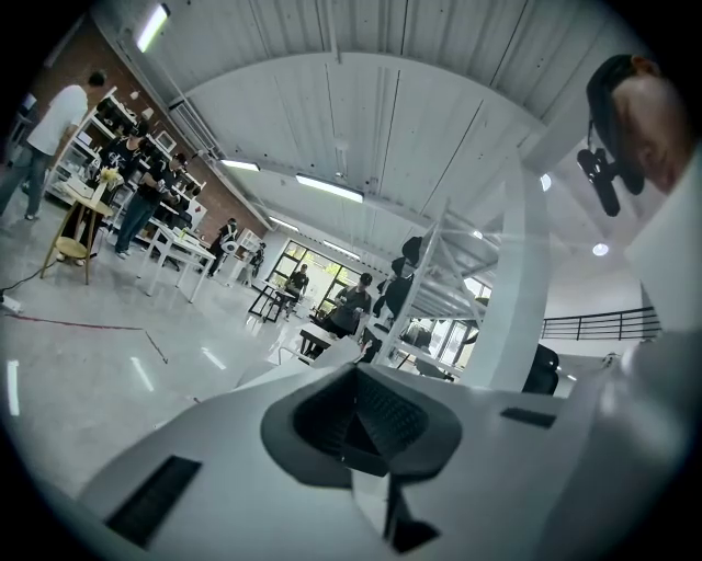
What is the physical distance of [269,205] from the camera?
4.360 metres

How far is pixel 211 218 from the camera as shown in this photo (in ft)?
12.005

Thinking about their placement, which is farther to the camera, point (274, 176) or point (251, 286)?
point (251, 286)

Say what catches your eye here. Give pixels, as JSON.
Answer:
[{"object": "floor", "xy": [89, 361]}]

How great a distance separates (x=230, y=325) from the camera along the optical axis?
2.090 metres

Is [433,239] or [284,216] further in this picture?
[284,216]

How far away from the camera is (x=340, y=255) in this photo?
454.7 cm

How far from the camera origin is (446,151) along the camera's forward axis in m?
1.288

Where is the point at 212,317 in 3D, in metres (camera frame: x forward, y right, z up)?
(1.953, -1.993, -0.504)

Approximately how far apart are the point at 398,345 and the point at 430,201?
210.0cm

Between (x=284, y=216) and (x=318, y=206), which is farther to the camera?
(x=284, y=216)

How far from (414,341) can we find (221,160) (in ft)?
23.661

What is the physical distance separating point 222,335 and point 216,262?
2772 mm

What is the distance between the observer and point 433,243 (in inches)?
34.52

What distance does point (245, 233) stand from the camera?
4.271 metres

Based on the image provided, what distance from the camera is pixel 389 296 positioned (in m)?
0.884

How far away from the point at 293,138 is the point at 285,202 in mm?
2306

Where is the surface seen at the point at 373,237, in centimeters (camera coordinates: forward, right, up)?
(386.2, 54.7, 108.4)
